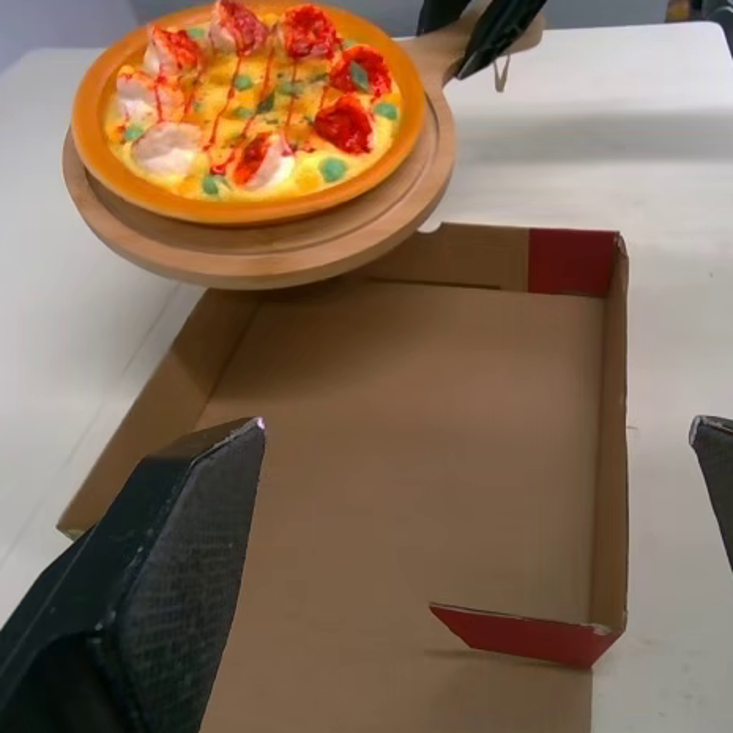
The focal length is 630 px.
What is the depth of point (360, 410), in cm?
30.8
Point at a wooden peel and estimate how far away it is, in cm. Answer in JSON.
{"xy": [317, 248], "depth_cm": 26.9}
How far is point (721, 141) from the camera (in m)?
0.447
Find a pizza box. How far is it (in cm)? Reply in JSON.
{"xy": [435, 393], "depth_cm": 31.0}
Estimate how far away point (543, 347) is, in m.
0.324
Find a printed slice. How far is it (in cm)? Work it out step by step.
Location: (240, 32)
Endpoints: (212, 24), (268, 31)
Size in pixels = sqrt((268 - 212)**2 + (31 - 24)**2) = 56 px
True size ~ 2.7 cm
Depth = focal length * true size / size in pixels = 630 * 2.7 / 56 = 30.4 cm
